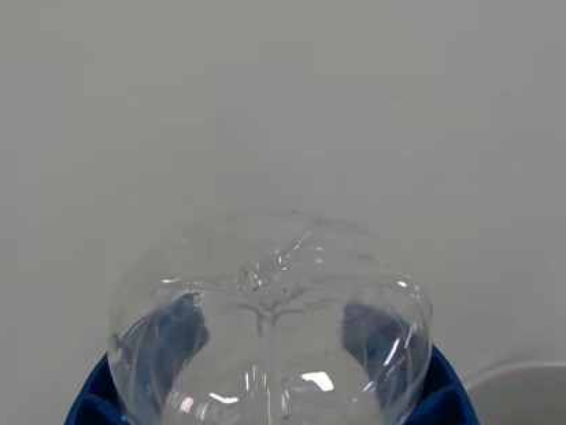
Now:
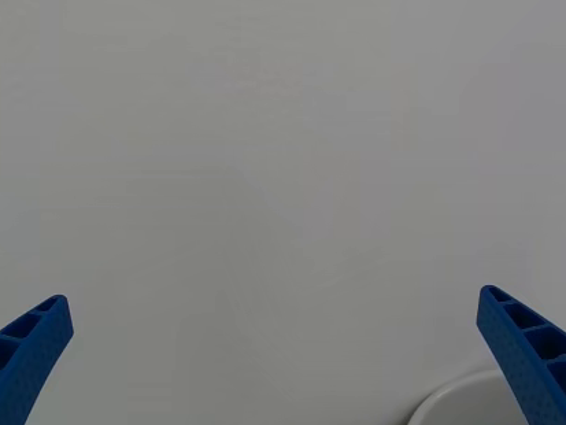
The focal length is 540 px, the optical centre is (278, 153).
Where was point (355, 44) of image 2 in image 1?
[371, 73]
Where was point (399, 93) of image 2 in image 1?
[415, 114]
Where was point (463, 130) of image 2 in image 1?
[480, 141]
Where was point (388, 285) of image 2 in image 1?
[411, 293]
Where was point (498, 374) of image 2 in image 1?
[520, 366]
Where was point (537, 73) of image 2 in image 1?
[553, 78]
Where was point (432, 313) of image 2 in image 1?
[454, 314]
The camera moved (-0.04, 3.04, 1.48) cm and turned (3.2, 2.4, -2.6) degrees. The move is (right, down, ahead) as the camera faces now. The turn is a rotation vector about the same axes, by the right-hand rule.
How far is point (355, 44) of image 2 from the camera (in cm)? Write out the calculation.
In image 1: (371, 73)
Lens distortion: small
Corrected for the turn = (371, 73) rotated by (-3.2, -2.4, 2.6) degrees = (350, 108)
Parallax in y = 108 - 44 = 64 px
Pixels from centre = 108 - 153 = -45 px
Depth = (focal length × move down - pixels from centre × move ahead) / parallax = (540 × 3.04 - (-45) × 1.48) / 64 = (1641.6 - (-66.6)) / 64 = 1708.2 / 64 = 26.7 cm
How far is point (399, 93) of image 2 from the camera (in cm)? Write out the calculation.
In image 1: (415, 114)
Lens distortion: small
Corrected for the turn = (415, 114) rotated by (-3.2, -2.4, 2.6) degrees = (392, 150)
Parallax in y = 150 - 93 = 57 px
Pixels from centre = 150 - 153 = -3 px
Depth = (focal length × move down - pixels from centre × move ahead) / parallax = (540 × 3.04 - (-3) × 1.48) / 57 = (1641.6 - (-4.44)) / 57 = 1646.04 / 57 = 28.9 cm
